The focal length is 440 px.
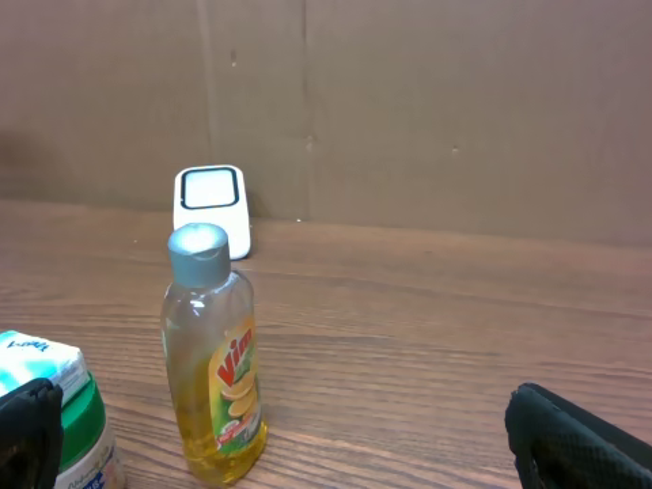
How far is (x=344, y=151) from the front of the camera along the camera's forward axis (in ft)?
1.981

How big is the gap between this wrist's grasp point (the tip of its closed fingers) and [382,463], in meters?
0.228

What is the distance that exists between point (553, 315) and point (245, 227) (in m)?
0.344

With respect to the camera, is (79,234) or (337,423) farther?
(79,234)

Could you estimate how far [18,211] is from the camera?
70.5cm

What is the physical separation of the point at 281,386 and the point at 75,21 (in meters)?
0.596

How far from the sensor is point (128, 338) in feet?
1.319

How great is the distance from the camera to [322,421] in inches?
12.64

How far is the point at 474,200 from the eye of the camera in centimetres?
59.7

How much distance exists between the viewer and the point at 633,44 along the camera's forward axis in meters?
0.491

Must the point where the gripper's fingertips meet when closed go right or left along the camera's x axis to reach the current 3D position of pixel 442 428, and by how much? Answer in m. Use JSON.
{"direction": "right", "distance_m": 0.088}

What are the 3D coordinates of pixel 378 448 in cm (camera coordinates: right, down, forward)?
(3.5, 13.8, 30.1)

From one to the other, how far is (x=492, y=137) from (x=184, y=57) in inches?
16.62

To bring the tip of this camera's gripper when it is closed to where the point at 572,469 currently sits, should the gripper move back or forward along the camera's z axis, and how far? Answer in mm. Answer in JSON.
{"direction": "back", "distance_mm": 17}

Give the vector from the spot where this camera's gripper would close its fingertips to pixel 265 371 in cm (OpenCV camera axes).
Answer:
(-4.5, 7.2, 27.2)

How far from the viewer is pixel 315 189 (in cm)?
63.5

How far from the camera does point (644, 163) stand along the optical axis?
1.765ft

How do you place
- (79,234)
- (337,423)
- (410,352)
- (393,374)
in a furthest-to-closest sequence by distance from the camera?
(79,234), (410,352), (393,374), (337,423)

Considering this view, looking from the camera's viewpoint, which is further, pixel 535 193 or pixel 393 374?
pixel 535 193

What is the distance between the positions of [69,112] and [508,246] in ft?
2.221

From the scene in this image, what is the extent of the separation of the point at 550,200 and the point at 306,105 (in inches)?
13.31

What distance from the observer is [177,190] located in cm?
54.8

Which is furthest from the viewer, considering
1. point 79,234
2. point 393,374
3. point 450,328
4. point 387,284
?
point 79,234

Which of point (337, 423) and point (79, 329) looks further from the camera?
point (79, 329)

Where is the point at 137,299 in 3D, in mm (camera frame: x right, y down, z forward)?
(-203, 59, 462)

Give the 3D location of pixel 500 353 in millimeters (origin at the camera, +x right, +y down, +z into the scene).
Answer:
(150, 95, 391)

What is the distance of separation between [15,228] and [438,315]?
0.618m
